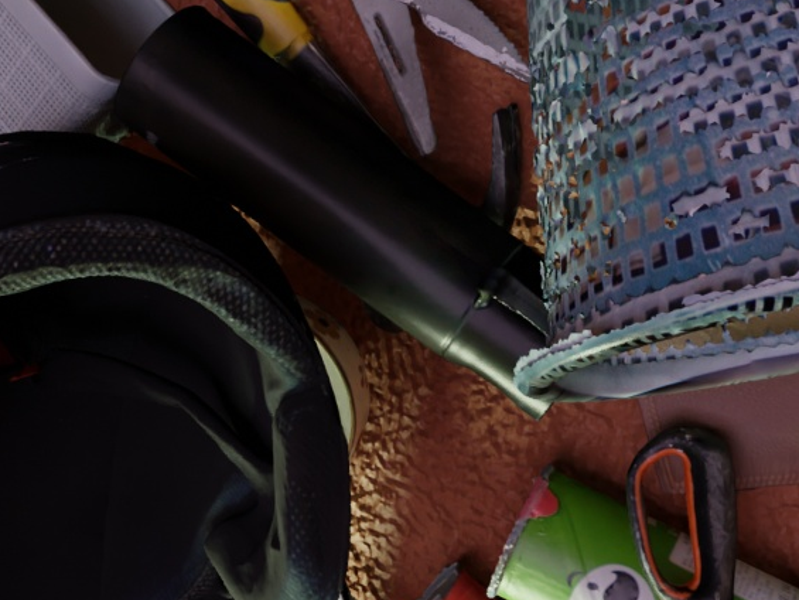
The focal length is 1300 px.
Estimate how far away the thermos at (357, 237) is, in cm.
58.6
